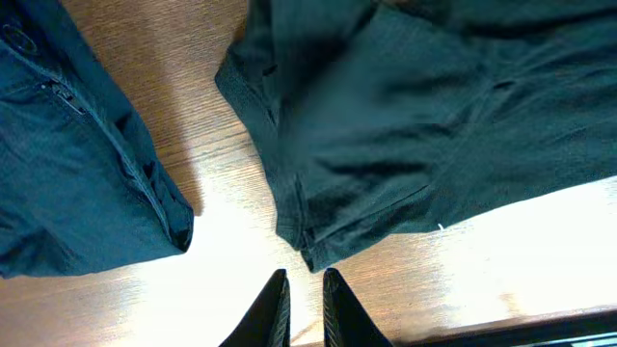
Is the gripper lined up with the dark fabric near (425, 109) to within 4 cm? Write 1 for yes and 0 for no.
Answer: 0
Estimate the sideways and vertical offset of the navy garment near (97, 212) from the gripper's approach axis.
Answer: 14.2 cm to the left, 4.3 cm down
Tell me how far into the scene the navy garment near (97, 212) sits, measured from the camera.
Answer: 20.9 cm
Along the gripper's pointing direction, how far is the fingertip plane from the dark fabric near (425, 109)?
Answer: 14.7 cm
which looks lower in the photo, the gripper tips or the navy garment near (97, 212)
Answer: the gripper tips
